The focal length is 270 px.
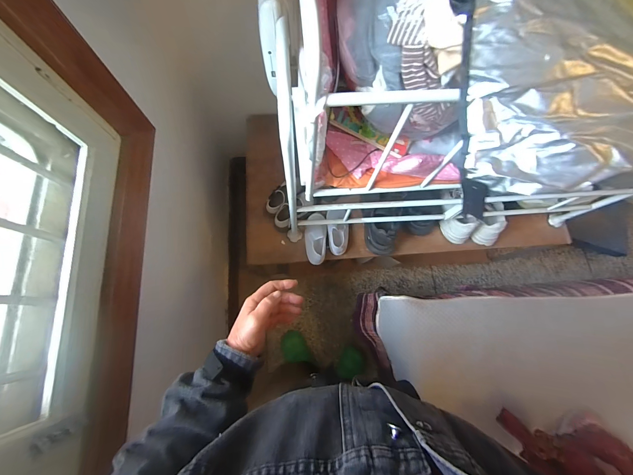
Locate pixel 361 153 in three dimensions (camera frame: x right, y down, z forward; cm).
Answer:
(10.1, -18.9, 60.9)

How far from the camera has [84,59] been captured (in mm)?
438

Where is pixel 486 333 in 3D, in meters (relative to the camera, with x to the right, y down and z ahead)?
(0.504, 0.283, 0.804)

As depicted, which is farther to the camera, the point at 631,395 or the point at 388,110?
the point at 631,395

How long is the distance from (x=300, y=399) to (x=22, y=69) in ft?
1.803

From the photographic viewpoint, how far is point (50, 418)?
1.181ft

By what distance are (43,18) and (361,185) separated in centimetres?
56.9

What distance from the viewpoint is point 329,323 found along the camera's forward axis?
4.498 ft

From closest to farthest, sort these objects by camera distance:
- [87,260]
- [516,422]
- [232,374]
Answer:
[232,374] < [87,260] < [516,422]

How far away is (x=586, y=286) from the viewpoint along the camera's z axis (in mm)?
942

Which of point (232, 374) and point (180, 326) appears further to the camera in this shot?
point (180, 326)

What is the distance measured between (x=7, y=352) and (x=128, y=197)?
11.82 inches

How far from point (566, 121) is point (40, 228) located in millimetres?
664

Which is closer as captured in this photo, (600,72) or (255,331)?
(600,72)

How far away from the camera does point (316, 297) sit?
1.441 m

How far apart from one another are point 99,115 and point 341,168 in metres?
0.471

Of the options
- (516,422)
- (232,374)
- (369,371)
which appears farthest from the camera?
(369,371)

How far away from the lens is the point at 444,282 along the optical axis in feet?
4.846

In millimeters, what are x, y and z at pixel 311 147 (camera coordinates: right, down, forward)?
(-9, -144, 435)

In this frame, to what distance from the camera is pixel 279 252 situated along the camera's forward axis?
994 mm

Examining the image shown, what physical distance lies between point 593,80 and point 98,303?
0.674m

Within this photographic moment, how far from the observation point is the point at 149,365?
814 mm

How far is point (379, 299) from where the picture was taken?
907mm
